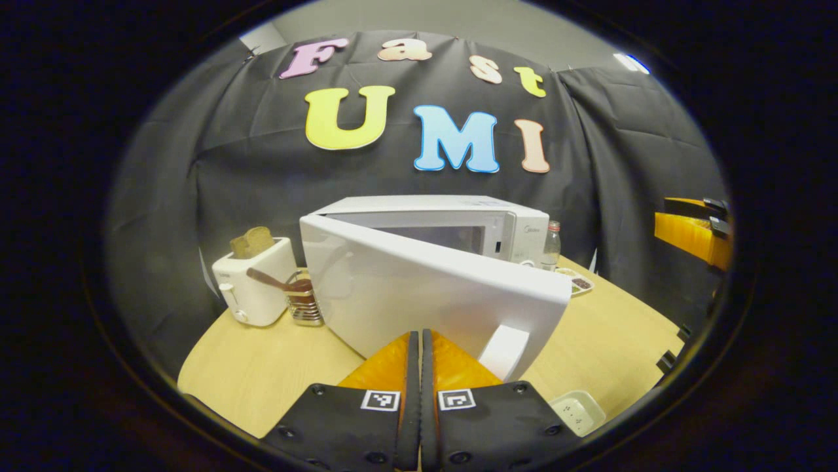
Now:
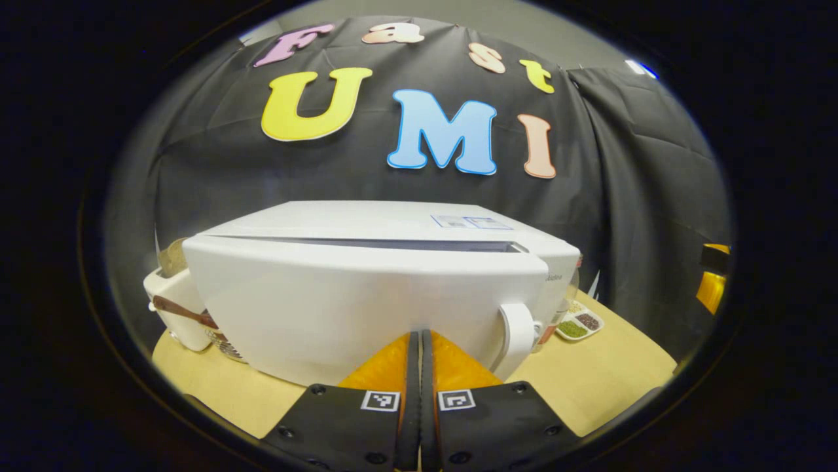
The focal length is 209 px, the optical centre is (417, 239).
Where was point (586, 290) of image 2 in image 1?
[586, 265]
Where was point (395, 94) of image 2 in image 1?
[415, 110]
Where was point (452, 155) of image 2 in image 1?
[463, 158]
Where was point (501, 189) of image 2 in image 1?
[504, 183]
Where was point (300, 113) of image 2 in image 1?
[340, 126]
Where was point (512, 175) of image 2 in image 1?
[513, 171]
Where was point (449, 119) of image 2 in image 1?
[459, 129]
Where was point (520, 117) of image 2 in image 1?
[516, 122]
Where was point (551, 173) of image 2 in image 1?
[545, 168]
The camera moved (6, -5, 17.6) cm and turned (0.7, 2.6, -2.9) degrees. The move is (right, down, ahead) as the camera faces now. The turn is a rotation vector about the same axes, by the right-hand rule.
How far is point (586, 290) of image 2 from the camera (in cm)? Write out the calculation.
In image 1: (586, 265)
Lens distortion: too large to triangulate
Depth ≈ 82.2 cm
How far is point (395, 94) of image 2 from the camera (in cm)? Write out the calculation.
In image 1: (415, 110)
Lens distortion: too large to triangulate
Depth ≈ 51.2 cm
